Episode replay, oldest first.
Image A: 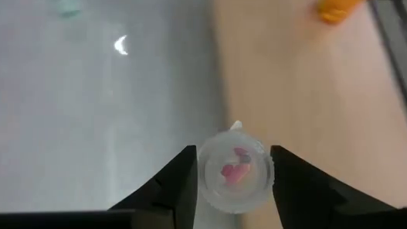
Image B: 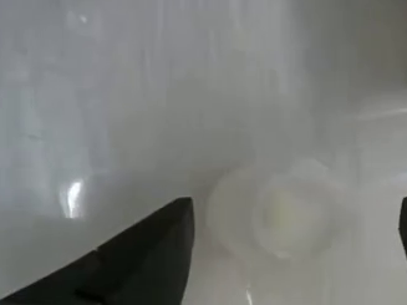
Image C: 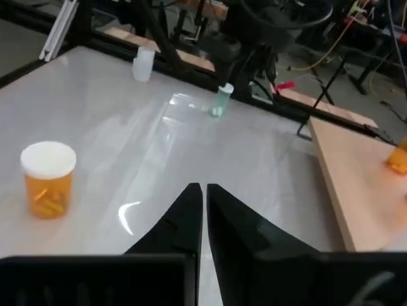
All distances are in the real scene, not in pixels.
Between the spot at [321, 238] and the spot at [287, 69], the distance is 3621mm.
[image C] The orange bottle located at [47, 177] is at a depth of 221mm.
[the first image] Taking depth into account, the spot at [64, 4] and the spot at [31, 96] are 117mm apart.
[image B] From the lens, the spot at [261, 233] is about 162mm away.
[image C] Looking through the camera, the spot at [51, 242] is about 241mm away.
